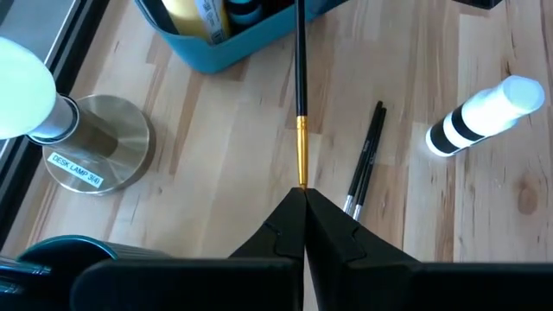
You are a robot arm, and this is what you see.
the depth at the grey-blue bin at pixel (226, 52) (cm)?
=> 26.8 cm
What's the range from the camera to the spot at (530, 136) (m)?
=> 0.276 m
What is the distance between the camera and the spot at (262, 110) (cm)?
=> 29.0 cm
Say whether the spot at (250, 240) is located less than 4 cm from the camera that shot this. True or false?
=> false
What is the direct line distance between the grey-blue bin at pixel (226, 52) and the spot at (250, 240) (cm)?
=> 23.8 cm
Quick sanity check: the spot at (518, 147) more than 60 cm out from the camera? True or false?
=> false
